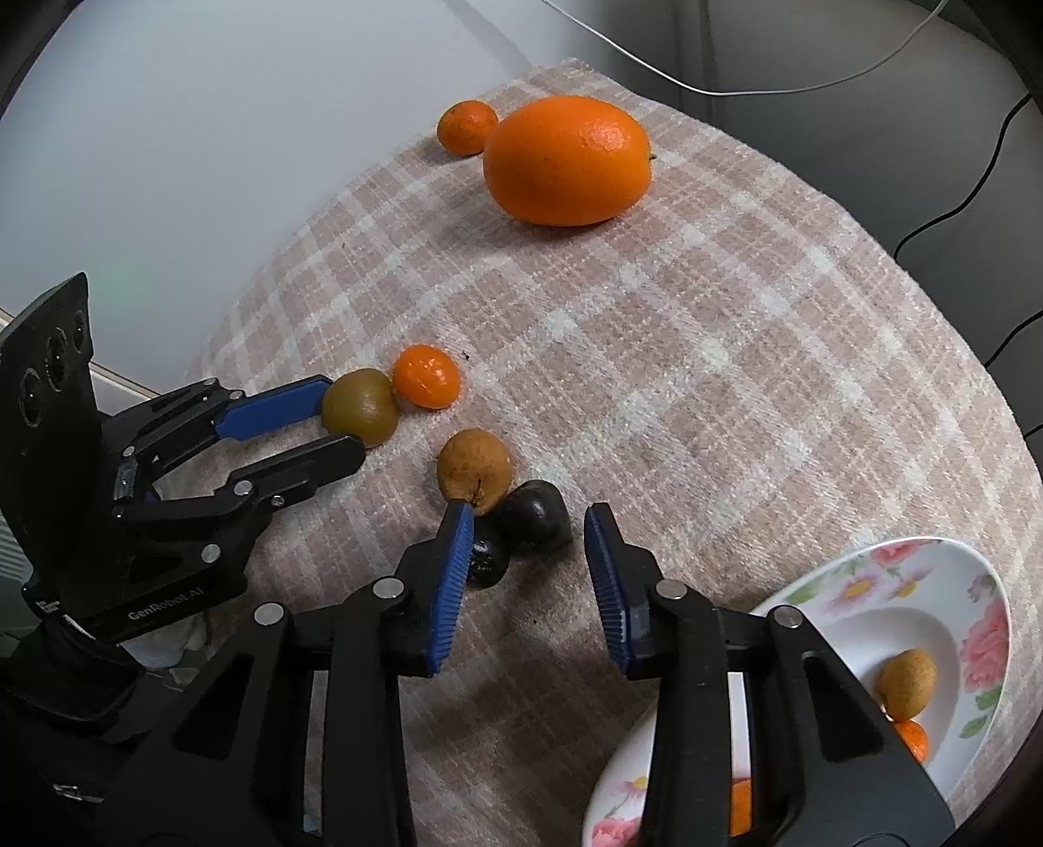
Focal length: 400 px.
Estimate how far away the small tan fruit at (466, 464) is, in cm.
13.5
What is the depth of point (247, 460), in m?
0.183
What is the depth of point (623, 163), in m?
0.136
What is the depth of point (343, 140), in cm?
21.4
